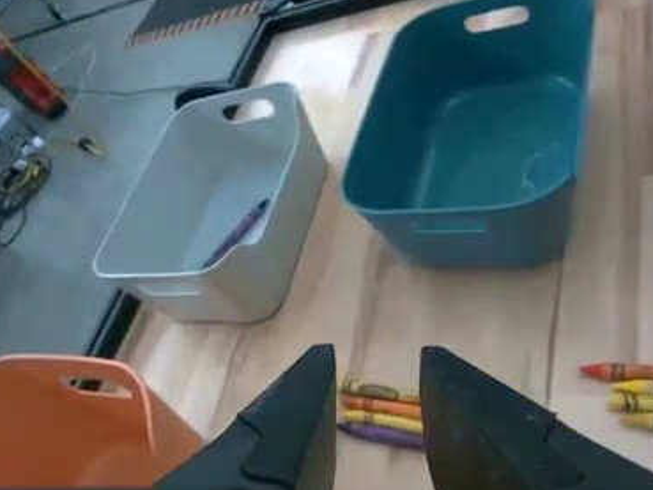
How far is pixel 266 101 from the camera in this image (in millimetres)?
510

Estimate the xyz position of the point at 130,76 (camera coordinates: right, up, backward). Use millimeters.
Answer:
(-1020, 872, -3010)

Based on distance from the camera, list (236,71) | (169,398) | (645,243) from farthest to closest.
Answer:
(236,71)
(169,398)
(645,243)

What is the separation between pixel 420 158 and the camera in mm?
462

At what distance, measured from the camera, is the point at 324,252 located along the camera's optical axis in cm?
46.3

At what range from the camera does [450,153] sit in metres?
0.461

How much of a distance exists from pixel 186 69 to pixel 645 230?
2676mm

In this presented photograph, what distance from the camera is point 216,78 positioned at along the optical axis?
2.570 meters

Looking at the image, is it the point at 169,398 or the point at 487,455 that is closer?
the point at 487,455

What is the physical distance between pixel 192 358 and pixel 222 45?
8.303ft

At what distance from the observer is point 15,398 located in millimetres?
375

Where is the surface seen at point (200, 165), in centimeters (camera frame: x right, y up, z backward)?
(-12.2, 7.7, -56.0)

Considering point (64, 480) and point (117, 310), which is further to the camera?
point (117, 310)

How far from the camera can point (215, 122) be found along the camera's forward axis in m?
0.546

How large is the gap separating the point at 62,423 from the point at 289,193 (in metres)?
0.235

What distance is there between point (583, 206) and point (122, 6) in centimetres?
391.3

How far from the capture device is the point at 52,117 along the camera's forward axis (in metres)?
3.146

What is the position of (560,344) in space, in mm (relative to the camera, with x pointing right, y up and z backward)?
(137, -58, -333)

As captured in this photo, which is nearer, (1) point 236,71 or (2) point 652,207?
(2) point 652,207

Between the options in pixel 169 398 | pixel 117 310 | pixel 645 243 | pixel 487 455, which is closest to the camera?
pixel 487 455

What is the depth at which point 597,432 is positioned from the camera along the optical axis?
29.5 centimetres

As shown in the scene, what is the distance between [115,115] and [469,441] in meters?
3.010

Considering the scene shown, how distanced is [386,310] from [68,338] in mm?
1832
